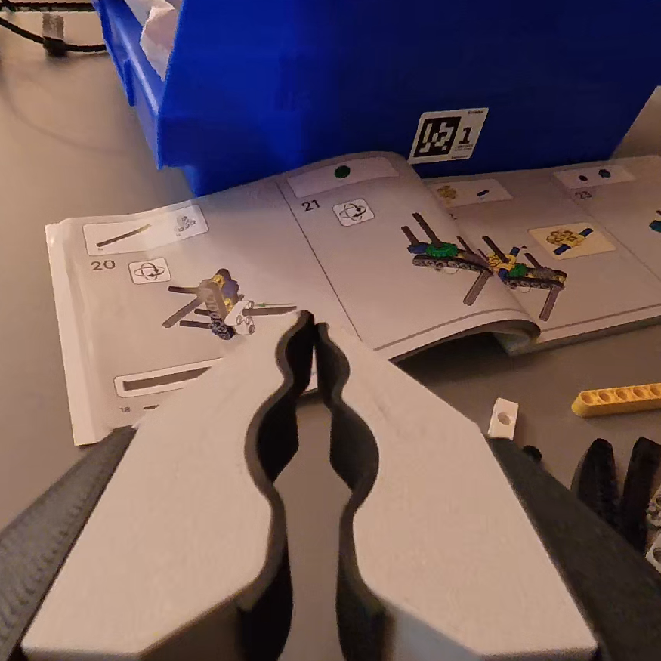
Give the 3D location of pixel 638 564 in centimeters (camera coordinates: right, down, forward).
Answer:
(3.8, 2.9, 7.3)

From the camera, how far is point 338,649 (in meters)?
0.167

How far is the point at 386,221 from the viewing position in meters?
0.279

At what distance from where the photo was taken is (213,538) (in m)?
0.075

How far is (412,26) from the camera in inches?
10.67

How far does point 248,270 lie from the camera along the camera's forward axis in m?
0.264

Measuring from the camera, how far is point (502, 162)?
1.189 ft

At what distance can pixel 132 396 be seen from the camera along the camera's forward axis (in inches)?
8.37

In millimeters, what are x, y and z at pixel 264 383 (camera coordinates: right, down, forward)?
(-12, 10, 106)

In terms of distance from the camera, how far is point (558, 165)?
38.3 centimetres

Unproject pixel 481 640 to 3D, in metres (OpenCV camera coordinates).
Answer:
(0.016, 0.034, 0.063)

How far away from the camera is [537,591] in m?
0.069
